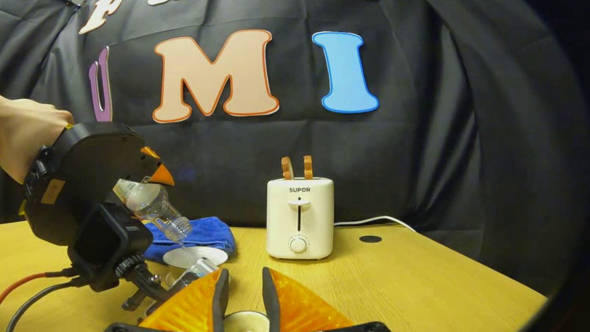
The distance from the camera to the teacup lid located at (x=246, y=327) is 0.086 meters.
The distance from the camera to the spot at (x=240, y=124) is 0.630 meters.
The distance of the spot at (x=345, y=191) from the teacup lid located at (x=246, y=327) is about 0.593 meters.
